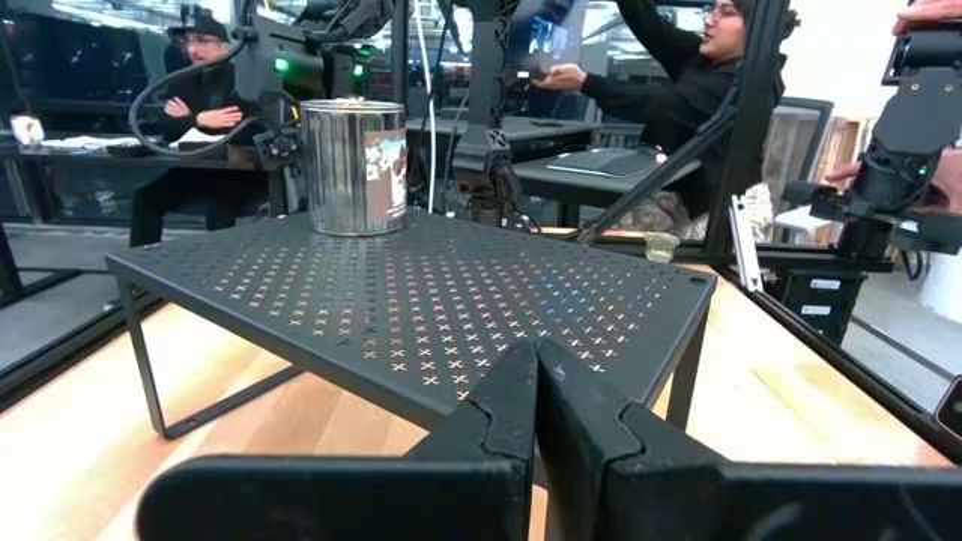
In the left-right direction, the silver can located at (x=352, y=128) is displaced from the claw by 100 millimetres left.
Measured along the approach axis, the fingertips are short of the silver can by 243 millimetres.
